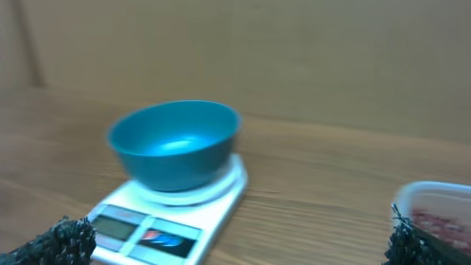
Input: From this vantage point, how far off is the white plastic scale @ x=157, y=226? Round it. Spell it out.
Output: thirty-four centimetres
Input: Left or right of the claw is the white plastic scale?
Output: left
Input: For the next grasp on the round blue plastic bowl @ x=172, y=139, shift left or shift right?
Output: left
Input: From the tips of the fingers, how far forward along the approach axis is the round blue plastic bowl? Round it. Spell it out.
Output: thirty-five centimetres
